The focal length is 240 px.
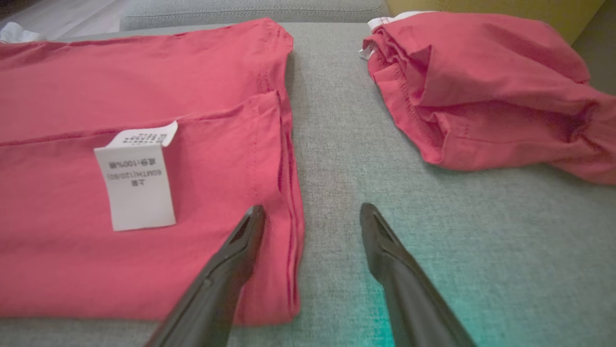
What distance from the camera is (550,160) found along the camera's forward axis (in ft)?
0.40

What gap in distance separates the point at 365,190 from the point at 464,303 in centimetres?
6.1

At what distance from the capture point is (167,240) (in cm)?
9.8

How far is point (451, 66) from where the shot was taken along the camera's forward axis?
4.43 inches

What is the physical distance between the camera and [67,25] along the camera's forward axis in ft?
4.40

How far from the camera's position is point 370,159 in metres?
0.13

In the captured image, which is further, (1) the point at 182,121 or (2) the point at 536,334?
(1) the point at 182,121

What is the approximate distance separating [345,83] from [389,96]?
0.124ft

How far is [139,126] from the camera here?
12.7 cm

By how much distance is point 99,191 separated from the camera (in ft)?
0.36

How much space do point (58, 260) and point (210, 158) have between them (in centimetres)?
7.4

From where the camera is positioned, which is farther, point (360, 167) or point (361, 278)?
point (360, 167)

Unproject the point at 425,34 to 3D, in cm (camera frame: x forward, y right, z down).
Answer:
(14.6, 7.3, -9.9)

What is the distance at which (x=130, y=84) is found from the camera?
15.9cm

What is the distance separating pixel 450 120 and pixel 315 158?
7.2 cm

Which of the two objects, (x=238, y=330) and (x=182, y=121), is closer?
(x=238, y=330)

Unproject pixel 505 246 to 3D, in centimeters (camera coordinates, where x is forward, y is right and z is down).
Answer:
(10.3, 8.7, 2.4)

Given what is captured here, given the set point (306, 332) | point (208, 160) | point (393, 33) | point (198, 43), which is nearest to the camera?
point (306, 332)

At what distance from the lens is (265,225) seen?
0.335 feet

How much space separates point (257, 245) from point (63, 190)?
10.1cm

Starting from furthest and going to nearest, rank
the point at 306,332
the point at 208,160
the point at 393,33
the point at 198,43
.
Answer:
the point at 198,43
the point at 393,33
the point at 208,160
the point at 306,332

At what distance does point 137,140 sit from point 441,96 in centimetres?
14.8

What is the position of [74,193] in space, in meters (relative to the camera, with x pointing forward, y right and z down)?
(0.108, -0.111, 0.000)
